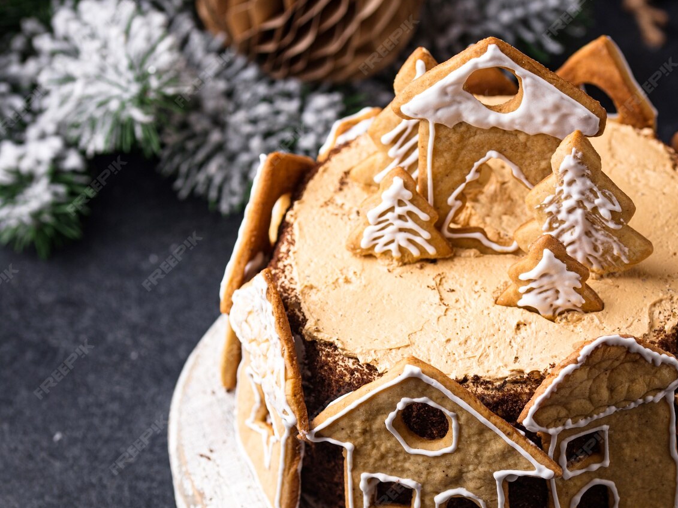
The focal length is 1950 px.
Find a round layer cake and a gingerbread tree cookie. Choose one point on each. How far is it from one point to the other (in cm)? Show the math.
Round layer cake: at (465, 310), depth: about 73.1 cm
Gingerbread tree cookie: at (584, 210), depth: about 72.0 cm
Offset across the image: about 5.7 cm
Depth offset = 73.1 - 72.0 = 1.1 cm
Total distance = sqrt(offset across the image^2 + depth offset^2) = sqrt(5.7^2 + 1.1^2) = 5.8 cm
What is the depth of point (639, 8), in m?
1.100
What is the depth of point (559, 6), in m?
0.998
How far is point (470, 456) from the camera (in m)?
0.709
